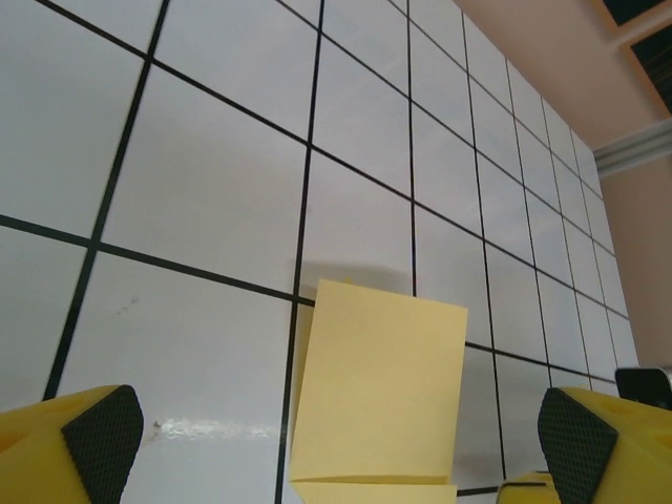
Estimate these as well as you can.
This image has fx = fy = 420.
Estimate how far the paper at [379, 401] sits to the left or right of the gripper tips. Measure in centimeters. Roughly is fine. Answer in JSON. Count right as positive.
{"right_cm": 2}
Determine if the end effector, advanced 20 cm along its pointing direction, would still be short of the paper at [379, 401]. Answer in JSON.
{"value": false}
